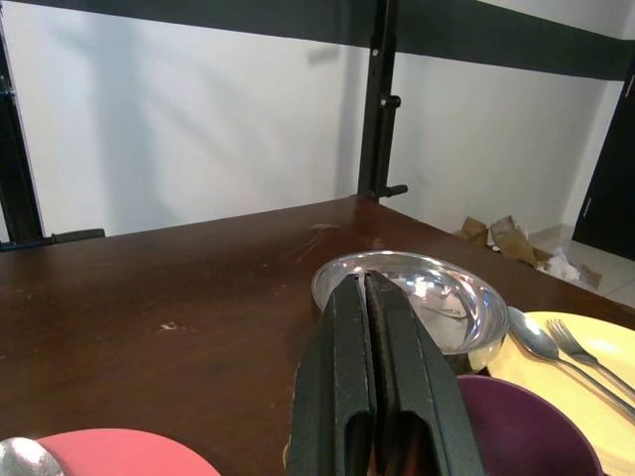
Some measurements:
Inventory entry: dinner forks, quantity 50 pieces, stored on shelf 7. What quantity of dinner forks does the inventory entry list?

50 pieces

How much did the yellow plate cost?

The photo doesn't show a price, so I can't tell what the yellow plate cost.

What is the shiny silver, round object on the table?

It is a metal bowl.

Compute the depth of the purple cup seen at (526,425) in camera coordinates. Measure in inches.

Its depth is about 9.1 inches.

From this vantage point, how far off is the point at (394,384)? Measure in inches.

That's 2.7 inches.

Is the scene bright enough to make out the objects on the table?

Yes, the lighting is good enough to see the objects clearly.

